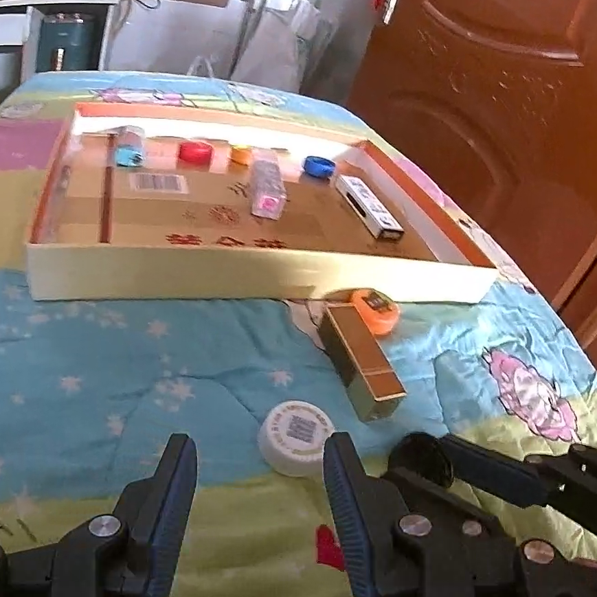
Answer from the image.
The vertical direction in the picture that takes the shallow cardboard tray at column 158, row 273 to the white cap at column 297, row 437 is down.
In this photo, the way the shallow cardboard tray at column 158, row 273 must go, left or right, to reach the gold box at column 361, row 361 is right.
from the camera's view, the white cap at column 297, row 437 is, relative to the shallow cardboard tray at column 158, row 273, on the right.
